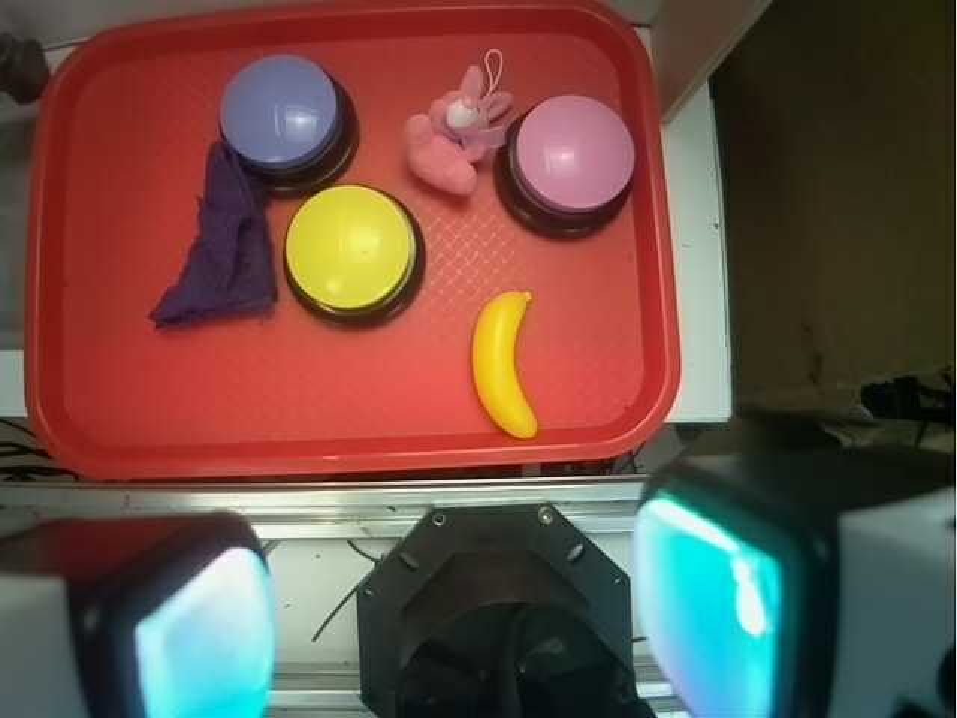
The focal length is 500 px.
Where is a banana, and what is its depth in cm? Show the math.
Position in the image: (501, 362)
Endpoints: (499, 295), (506, 433)
Apparent size = √((506 - 499)² + (433 - 295)²) = 138 px
Actual size ≈ 8.2 cm
Distance = focal length × actual size / apparent size = 500 × 8.2 / 138 = 29.7 cm
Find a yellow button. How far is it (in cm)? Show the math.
Position in the image: (352, 250)
Endpoints: (284, 255), (423, 255)
Apparent size = 423 - 284 = 139 px
Actual size ≈ 8.0 cm
Distance = focal length × actual size / apparent size = 500 × 8.0 / 139 = 28.8 cm
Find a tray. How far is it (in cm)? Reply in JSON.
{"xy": [91, 418], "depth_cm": 30.0}
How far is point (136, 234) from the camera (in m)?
0.31
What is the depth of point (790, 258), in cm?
31.6
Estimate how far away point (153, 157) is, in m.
0.31
